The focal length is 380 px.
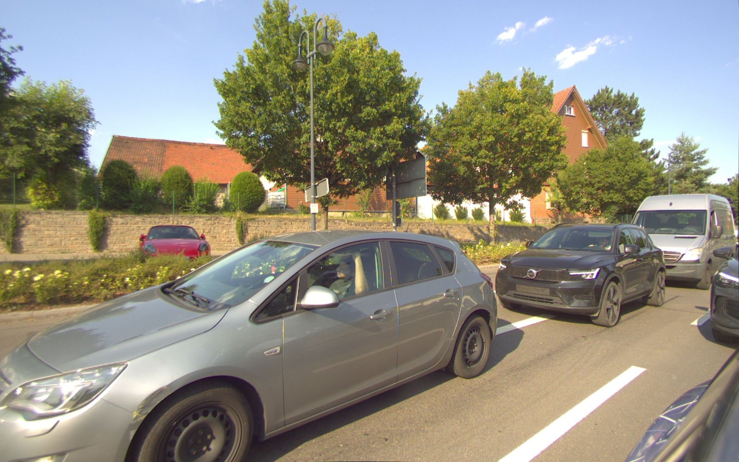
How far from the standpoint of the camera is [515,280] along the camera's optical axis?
639 cm

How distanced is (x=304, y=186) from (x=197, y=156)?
31777 millimetres

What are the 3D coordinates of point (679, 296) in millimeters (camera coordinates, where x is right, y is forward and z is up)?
(7027, 8531, -1506)

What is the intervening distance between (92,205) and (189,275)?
2012 centimetres

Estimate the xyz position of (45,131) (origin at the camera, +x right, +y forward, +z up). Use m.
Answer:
(-14.03, 16.83, 4.03)

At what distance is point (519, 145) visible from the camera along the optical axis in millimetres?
17688

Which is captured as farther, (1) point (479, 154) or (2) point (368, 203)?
(2) point (368, 203)

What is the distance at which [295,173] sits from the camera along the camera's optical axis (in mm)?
13275

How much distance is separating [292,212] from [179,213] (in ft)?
23.2

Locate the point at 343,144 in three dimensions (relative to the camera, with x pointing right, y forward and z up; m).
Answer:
(-0.68, 12.52, 2.59)

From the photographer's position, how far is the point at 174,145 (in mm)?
40999

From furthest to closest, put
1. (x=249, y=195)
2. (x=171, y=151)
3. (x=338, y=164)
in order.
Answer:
(x=171, y=151), (x=249, y=195), (x=338, y=164)

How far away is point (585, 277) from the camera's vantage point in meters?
5.82

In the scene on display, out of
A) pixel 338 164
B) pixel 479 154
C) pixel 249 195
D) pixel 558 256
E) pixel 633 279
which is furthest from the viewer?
pixel 249 195

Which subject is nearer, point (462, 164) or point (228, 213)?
point (462, 164)

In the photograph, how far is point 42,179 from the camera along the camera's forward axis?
62.7 feet

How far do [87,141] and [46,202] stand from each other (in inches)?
178

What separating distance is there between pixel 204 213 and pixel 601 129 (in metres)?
36.7

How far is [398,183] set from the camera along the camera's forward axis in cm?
1543

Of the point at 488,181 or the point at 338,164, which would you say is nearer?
the point at 338,164

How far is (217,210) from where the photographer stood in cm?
2243

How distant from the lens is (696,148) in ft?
135

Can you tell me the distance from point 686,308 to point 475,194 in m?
11.7
